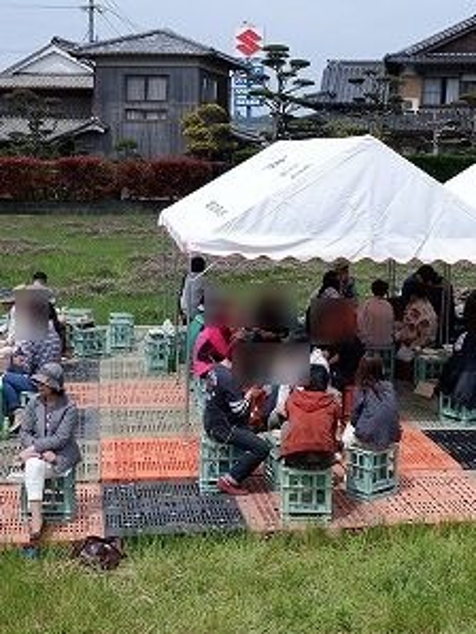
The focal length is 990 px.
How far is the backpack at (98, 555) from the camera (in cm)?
661.7
